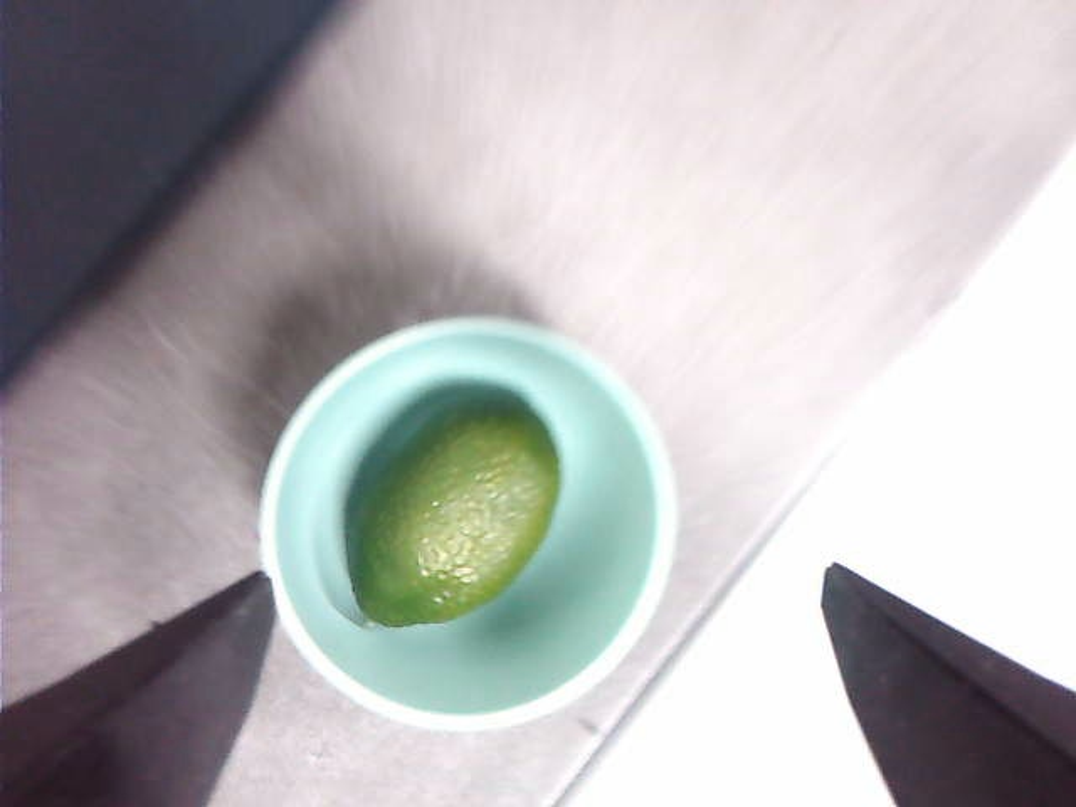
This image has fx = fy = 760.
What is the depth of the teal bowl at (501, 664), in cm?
23.0
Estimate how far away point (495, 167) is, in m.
0.28
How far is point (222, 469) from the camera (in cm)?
26.7
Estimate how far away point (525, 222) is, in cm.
28.5
